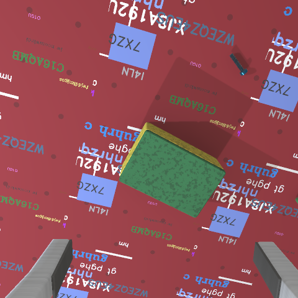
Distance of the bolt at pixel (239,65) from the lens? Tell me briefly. The camera sees the bolt at pixel (239,65) at a depth of 11.0 in.
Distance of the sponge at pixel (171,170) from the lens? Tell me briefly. The camera sees the sponge at pixel (171,170) at a depth of 10.8 in.
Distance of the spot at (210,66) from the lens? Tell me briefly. The camera sees the spot at (210,66) at a depth of 11.2 in.
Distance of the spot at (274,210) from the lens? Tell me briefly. The camera sees the spot at (274,210) at a depth of 13.1 in.
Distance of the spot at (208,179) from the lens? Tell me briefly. The camera sees the spot at (208,179) at a depth of 10.9 in.
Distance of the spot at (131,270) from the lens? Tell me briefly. The camera sees the spot at (131,270) at a depth of 14.1 in.
